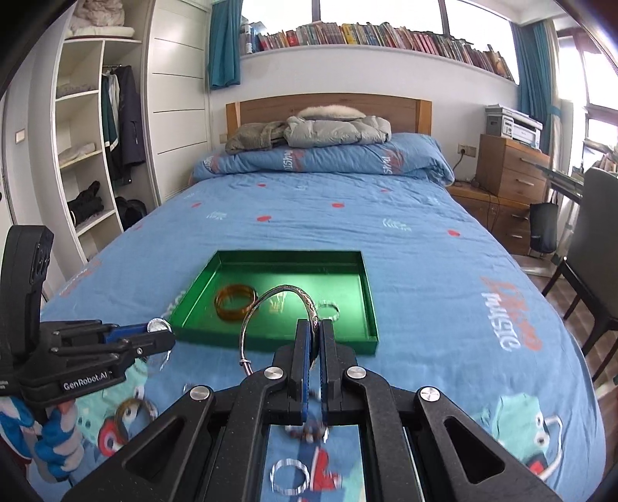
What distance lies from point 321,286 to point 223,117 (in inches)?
74.54

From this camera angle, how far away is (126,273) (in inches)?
18.19

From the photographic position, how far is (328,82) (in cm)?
135.7

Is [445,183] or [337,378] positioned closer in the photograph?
[337,378]

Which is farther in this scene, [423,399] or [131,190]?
[131,190]

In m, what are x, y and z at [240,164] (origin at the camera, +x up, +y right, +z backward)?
(0.579, -0.431, -1.261)

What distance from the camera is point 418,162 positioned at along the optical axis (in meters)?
1.131

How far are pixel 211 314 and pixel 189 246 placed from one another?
0.286 metres

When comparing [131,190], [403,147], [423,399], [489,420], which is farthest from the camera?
[131,190]

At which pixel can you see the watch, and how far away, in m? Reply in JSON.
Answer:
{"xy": [160, 325], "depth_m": 0.177}

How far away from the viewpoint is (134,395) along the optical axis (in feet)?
0.722

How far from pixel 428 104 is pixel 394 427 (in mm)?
1857

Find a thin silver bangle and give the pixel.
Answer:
(269, 295)

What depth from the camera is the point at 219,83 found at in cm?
134.7

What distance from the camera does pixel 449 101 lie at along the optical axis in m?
1.253

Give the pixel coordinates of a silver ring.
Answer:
(289, 474)

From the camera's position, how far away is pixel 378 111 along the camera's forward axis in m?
1.385

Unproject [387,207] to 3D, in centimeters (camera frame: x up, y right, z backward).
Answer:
(19.3, 25.1, -77.7)

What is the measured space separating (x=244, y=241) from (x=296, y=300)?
253mm

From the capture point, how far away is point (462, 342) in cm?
29.0
